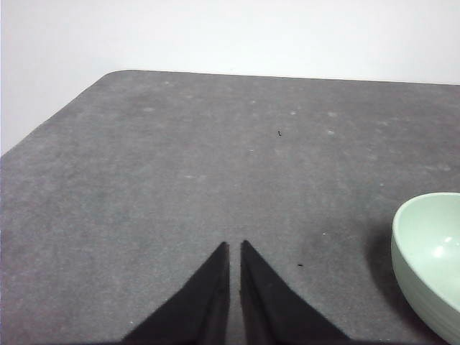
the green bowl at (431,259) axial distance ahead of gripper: 126 millimetres
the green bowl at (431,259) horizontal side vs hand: right
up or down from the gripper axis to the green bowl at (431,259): down
